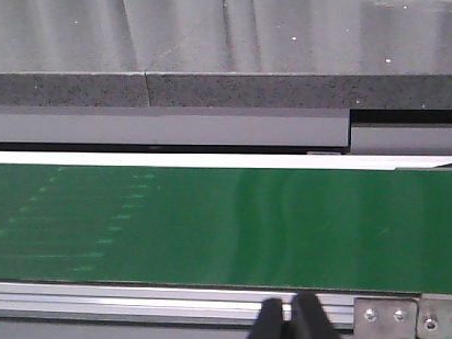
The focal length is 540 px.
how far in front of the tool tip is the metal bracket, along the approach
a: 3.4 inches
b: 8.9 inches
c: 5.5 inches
c: 5.5 inches
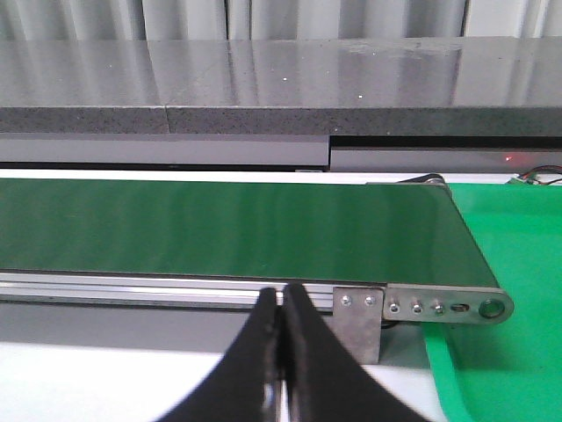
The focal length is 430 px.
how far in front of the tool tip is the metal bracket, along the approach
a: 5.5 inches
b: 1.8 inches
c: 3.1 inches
a: 5.5 inches
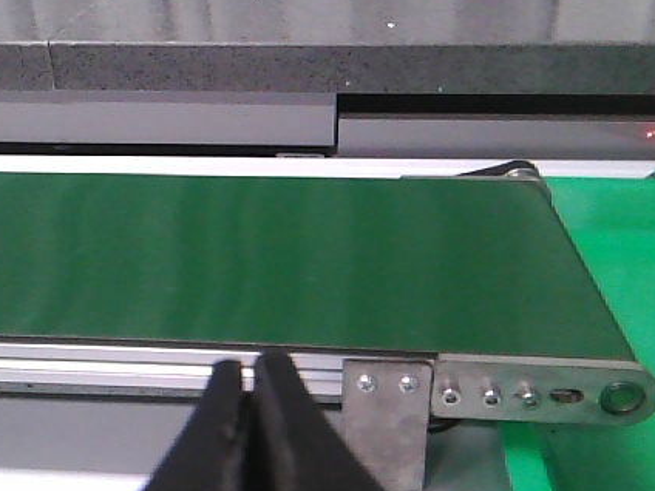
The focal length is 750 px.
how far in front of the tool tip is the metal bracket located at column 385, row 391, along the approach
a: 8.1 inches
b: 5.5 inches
b: 5.5 inches
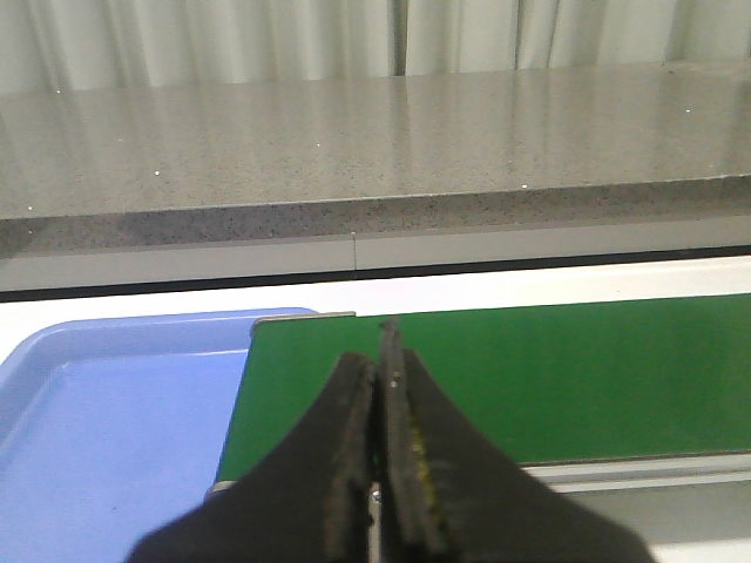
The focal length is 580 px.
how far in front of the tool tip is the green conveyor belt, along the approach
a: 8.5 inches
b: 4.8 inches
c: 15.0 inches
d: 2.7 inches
a: 8.5 inches
